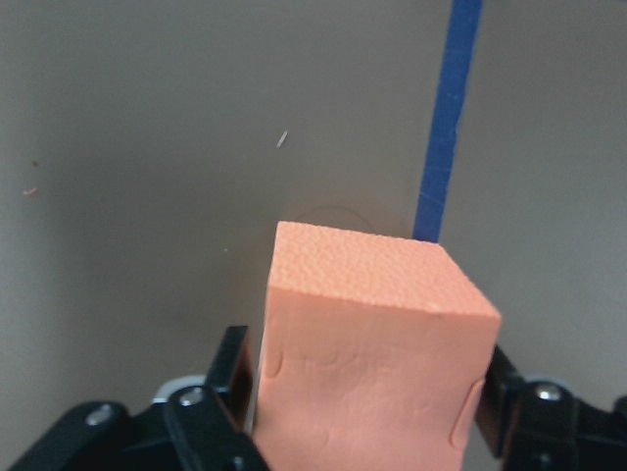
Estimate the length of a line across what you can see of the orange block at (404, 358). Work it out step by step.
Real size ≈ 5.6 cm
Edge pixels: (263, 344), (486, 367)
Size in the image = sqrt((486 - 263)^2 + (367 - 344)^2) = 224 px
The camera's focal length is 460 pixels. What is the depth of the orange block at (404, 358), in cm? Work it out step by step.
Distance from the camera = focal length * real size / size in the image = 460 * 5.6 / 224 = 11.5 cm
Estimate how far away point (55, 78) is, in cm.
14.8
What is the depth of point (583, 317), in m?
0.181
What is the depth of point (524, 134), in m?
0.159
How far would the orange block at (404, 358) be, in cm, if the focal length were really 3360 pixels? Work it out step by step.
Distance from the camera = focal length * real size / size in the image = 3360 * 5.6 / 224 = 84.0 cm
